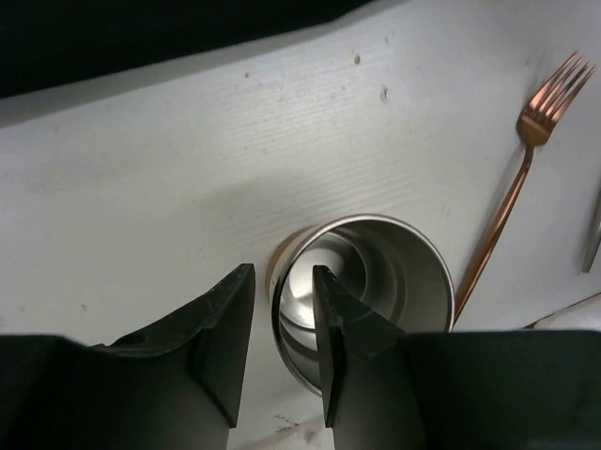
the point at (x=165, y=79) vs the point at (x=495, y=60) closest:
the point at (x=165, y=79)
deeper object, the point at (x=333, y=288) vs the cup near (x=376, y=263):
the cup near (x=376, y=263)
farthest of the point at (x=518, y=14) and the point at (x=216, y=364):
the point at (x=518, y=14)
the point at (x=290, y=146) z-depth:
22.2cm
